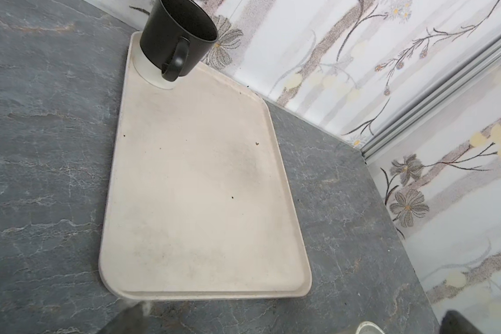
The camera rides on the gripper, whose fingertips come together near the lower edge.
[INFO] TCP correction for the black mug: 0.13 m to the left, 0.05 m up.
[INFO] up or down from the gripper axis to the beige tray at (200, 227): Down.
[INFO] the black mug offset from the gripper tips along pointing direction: 0.33 m.
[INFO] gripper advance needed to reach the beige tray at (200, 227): 0.21 m.
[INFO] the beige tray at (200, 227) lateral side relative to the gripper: Left.
